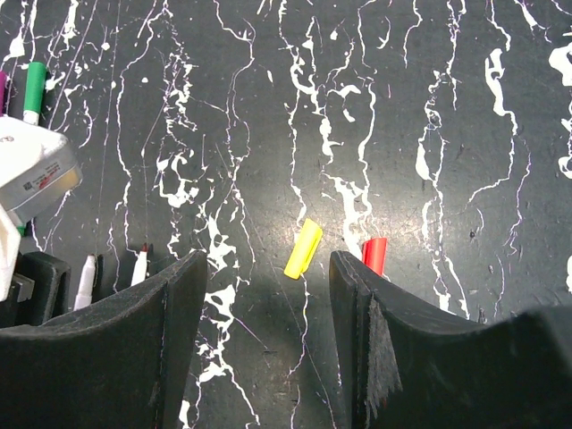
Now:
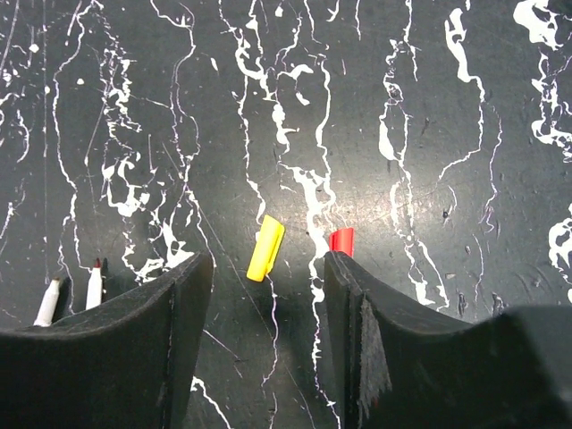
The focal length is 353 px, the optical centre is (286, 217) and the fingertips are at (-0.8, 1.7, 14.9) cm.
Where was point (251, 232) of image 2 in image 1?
[291, 233]
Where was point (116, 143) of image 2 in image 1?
[172, 139]
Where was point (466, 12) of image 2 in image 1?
[506, 53]
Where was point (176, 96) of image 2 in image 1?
[232, 101]
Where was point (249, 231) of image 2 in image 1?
[289, 231]
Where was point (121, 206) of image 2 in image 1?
[172, 197]
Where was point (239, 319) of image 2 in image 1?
[271, 312]
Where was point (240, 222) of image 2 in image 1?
[281, 223]
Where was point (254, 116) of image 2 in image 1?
[302, 127]
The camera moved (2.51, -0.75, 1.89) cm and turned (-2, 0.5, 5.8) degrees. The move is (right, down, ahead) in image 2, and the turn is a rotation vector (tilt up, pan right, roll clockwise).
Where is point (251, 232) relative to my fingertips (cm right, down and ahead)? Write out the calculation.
Same point in image 1: (291, 233)
Lens distortion: small
Corrected for the turn = (291, 233) rotated by (2, -0.5, -5.8) degrees = (289, 220)
Disparity in x = 289 - 251 = 38 px
Pixels from centre = 289 - 286 = 3 px
Depth = (focal length * move right - pixels from centre * move ahead) / disparity = (353 * 2.51 - 3 * 1.89) / 38 = (886.03 - 5.67) / 38 = 880.36 / 38 = 23.2 cm
Right of the camera = (x - centre x) * depth / focal length = (251 - 286) * 23.2 / 353 = -2.3 cm
Down from the camera = (y - centre y) * depth / focal length = (232 - 217) * 23.2 / 353 = 1.0 cm
From the fingertips = (right, down, depth) - fingertips = (-2.3, 1.0, 23.2) - (-0.8, 1.7, 14.9) = (-1.5, -0.7, 8.3) cm
If I closed now, would that point be between the fingertips? no
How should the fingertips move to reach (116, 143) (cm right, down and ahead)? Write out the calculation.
Same point in image 1: (172, 139)
Lens distortion: small
Corrected for the turn = (172, 139) rotated by (2, -0.5, -5.8) degrees = (160, 138)
Disparity in x = 160 - 116 = 44 px
Pixels from centre = 160 - 286 = -126 px
Depth = (focal length * move right - pixels from centre * move ahead) / disparity = (353 * 2.51 - (-126) * 1.89) / 44 = (886.03 - (-238.14)) / 44 = 1124.17 / 44 = 25.5 cm
Right of the camera = (x - centre x) * depth / focal length = (116 - 286) * 25.5 / 353 = -12.3 cm
Down from the camera = (y - centre y) * depth / focal length = (143 - 217) * 25.5 / 353 = -5.3 cm
From the fingertips = (right, down, depth) - fingertips = (-12.3, -5.3, 25.5) - (-0.8, 1.7, 14.9) = (-11.5, -7.0, 10.6) cm
If I closed now, would that point be between the fingertips? no
